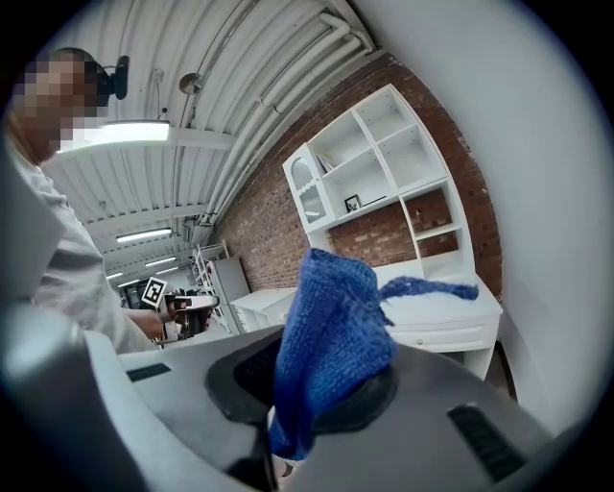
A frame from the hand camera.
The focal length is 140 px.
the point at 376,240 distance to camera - 1.10 metres.
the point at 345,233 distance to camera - 1.27 metres.
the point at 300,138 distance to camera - 1.34 metres.
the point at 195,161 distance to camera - 1.62 metres.
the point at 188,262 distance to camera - 3.87 metres.
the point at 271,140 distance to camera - 1.52 metres.
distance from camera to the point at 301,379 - 0.06 metres.
